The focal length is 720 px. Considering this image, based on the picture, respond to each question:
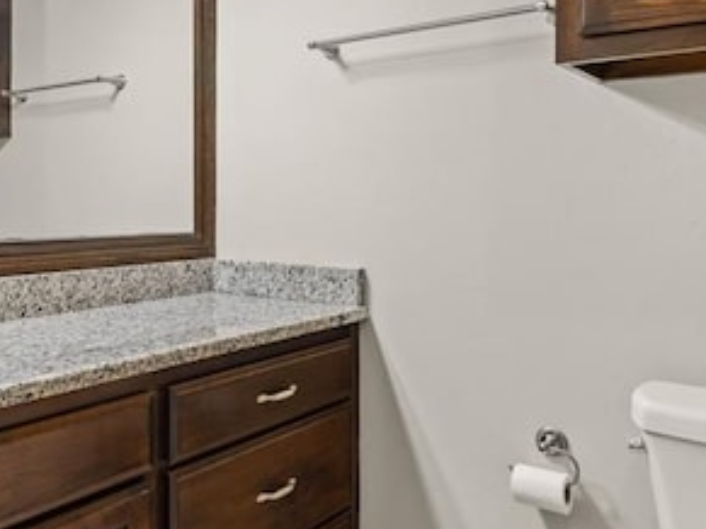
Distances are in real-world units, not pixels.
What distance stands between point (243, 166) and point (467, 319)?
80cm

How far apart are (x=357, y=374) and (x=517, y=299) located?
487 mm

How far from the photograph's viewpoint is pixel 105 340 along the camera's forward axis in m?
1.45

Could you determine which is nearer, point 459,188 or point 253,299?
point 459,188

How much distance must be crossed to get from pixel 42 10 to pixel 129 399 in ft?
3.60

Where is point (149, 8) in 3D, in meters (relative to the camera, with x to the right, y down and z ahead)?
(-0.59, -0.74, 2.02)

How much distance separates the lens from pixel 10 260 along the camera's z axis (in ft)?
5.61

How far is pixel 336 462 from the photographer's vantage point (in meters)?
1.85

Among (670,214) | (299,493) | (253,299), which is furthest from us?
(253,299)

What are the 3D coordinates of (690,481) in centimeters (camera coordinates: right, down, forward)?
(58, 37, 129)

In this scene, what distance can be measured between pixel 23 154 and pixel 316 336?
0.86 metres

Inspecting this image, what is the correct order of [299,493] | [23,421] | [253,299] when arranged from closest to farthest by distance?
[23,421], [299,493], [253,299]

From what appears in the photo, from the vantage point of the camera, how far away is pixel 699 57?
135cm

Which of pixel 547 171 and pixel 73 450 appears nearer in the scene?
pixel 73 450

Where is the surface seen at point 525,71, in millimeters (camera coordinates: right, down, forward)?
(384, -435, 1602)

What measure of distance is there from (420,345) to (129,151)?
97 cm

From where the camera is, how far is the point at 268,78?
201 centimetres

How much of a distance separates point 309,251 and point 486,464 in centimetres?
70

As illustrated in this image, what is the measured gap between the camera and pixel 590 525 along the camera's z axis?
1604 millimetres

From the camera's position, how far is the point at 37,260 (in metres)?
1.77

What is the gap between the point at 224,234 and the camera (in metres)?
2.15

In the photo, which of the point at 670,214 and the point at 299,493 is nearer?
the point at 670,214

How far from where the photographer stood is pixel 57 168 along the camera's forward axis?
1847mm
